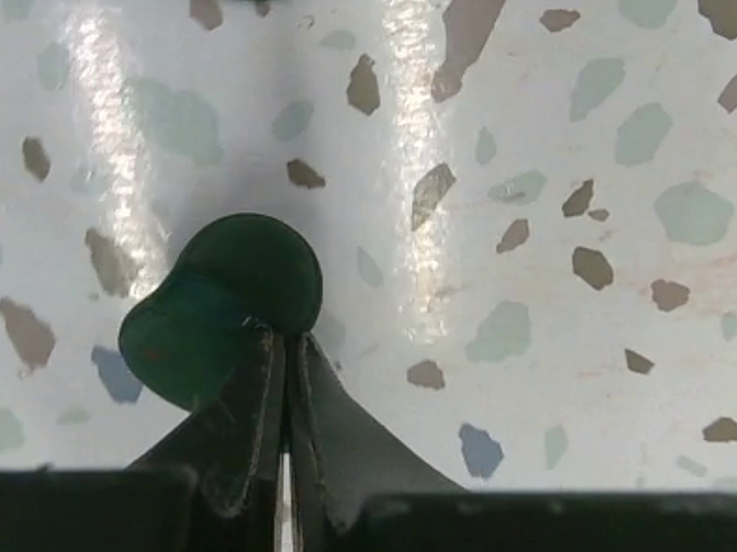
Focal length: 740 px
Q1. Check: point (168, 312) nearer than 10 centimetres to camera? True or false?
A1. False

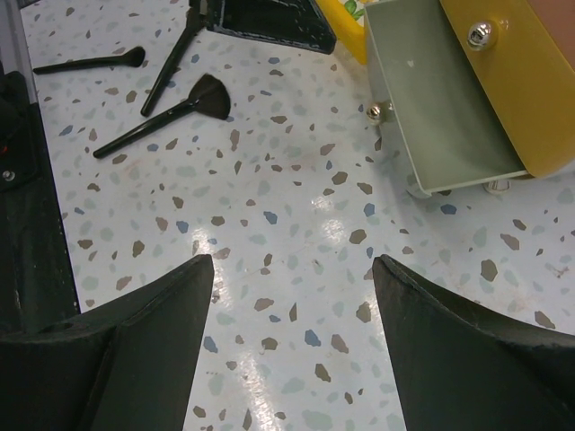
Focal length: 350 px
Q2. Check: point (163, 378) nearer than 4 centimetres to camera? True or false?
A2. False

